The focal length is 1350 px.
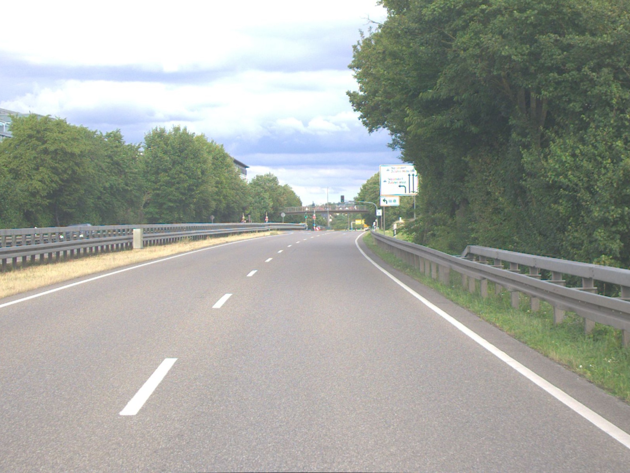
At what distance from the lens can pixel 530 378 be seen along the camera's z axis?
12619 millimetres

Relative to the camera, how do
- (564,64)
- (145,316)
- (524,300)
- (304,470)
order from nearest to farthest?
(304,470) < (145,316) < (524,300) < (564,64)

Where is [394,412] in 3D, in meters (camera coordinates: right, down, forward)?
(0.61, 1.34, 10.40)

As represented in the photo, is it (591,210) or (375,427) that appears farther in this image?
(591,210)

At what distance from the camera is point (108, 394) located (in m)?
11.3

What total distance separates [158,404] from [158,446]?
1999mm

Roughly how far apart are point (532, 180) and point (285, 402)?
22906 mm

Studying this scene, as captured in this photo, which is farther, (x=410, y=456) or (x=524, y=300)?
(x=524, y=300)

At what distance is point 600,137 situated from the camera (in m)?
25.9

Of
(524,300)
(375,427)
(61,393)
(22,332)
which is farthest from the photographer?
(524,300)

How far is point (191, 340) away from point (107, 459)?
25.5 ft

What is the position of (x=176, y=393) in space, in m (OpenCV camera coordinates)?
(-1.17, 1.32, 11.42)

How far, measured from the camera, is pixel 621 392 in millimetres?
11804

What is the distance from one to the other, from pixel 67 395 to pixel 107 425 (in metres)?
1.62

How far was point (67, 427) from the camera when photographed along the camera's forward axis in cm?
959

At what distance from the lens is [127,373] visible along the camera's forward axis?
12.8m

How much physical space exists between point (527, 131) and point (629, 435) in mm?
23670

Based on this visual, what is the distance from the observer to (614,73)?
25.2 meters

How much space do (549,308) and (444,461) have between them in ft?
41.2

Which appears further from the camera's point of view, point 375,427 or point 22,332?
point 22,332

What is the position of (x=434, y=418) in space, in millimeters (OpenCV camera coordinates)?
(900, 1354, 10164)

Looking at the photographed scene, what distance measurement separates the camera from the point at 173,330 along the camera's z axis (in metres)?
17.5

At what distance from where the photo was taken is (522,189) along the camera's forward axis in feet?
111
